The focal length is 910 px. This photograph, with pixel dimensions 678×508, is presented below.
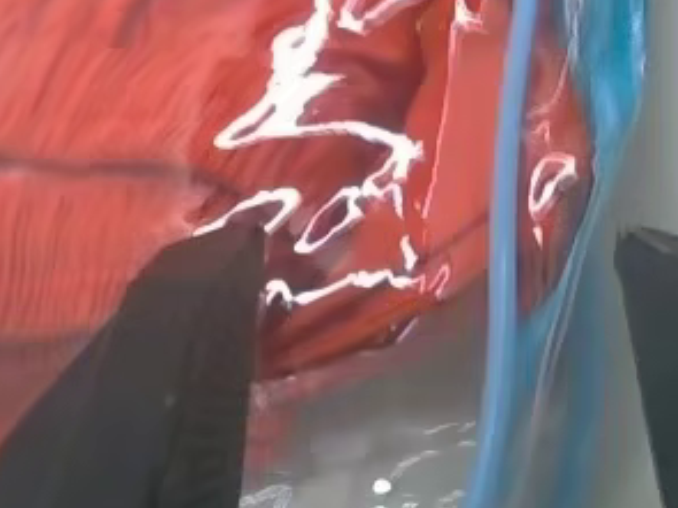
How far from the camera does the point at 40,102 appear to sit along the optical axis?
131mm

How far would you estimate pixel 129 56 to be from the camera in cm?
13.1

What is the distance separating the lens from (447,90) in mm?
117

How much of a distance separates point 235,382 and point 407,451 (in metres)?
0.042

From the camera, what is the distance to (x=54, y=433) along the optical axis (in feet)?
0.223

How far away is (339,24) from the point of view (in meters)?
0.122

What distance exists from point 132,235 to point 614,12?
7.7cm

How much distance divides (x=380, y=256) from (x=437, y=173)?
1.4cm

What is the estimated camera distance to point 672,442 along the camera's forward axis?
8.7cm

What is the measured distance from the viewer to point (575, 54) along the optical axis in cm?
11.8

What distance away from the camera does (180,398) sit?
6.9cm

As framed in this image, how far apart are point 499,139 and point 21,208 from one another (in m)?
0.069

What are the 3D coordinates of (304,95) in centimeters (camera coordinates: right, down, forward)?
(-0.4, -2.1, 12.0)

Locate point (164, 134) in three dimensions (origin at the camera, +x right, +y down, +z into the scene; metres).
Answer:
(-0.025, -0.017, 0.130)

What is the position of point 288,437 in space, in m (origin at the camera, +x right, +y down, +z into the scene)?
(-0.006, 0.024, 0.121)

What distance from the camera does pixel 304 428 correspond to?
0.394ft
